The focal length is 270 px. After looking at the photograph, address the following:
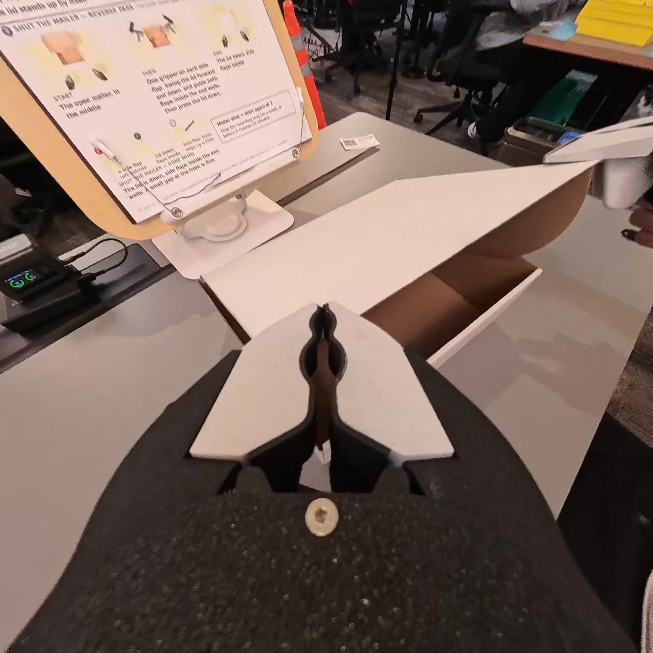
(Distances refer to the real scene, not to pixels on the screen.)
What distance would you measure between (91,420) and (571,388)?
583mm

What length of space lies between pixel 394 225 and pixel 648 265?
51.2 cm

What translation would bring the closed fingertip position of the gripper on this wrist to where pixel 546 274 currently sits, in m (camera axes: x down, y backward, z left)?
(-0.073, -0.294, -0.353)

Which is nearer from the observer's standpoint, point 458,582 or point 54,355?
point 458,582

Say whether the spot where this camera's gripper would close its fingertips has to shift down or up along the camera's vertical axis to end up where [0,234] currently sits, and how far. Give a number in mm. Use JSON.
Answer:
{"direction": "up", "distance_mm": 487}

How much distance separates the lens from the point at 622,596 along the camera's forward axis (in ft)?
0.945

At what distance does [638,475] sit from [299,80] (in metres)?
0.704

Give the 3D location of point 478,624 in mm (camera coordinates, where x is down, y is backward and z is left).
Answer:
(41, -38, -21)

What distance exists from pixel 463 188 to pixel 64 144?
1.270 ft

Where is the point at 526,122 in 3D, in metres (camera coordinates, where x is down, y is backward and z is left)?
(-0.989, -1.329, -0.969)

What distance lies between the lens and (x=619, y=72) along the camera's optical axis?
114.3cm

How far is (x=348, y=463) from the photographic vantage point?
74mm

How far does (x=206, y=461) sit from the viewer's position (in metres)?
0.062

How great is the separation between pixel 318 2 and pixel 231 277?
533.9cm

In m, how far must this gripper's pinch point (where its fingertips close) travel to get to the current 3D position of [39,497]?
0.380

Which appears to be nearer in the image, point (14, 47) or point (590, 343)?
point (14, 47)

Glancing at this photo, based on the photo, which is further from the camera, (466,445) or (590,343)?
(590,343)

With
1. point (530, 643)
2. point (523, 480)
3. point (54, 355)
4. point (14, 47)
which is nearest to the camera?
point (530, 643)

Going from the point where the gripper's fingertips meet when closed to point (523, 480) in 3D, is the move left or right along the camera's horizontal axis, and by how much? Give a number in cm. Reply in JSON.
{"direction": "right", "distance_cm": 4.4}

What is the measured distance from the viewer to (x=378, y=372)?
0.281 feet

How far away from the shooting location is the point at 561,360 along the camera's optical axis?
359mm

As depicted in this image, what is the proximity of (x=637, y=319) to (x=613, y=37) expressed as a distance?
151.9cm

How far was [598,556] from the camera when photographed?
30.5 centimetres

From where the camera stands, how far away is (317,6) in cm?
361.6

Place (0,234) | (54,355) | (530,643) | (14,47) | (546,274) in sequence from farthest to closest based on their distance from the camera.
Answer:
(0,234) > (546,274) > (54,355) > (14,47) > (530,643)

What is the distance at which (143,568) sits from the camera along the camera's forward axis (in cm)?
4.3

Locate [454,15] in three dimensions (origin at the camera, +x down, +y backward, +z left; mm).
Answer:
(-1688, -1488, -697)
